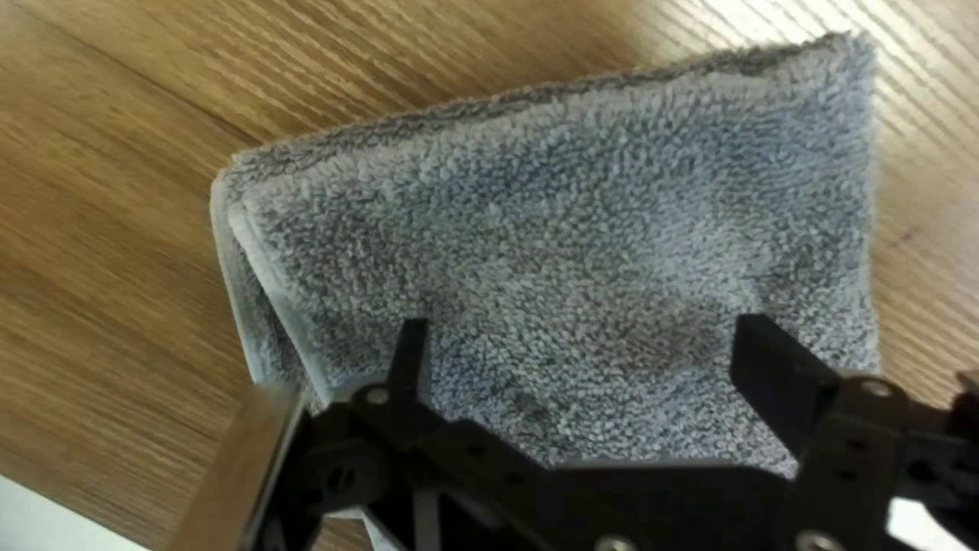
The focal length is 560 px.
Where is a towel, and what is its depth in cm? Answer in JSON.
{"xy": [586, 215], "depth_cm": 17.1}
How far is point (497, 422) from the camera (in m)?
0.19
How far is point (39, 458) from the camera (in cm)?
22.0
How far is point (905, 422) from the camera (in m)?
0.11
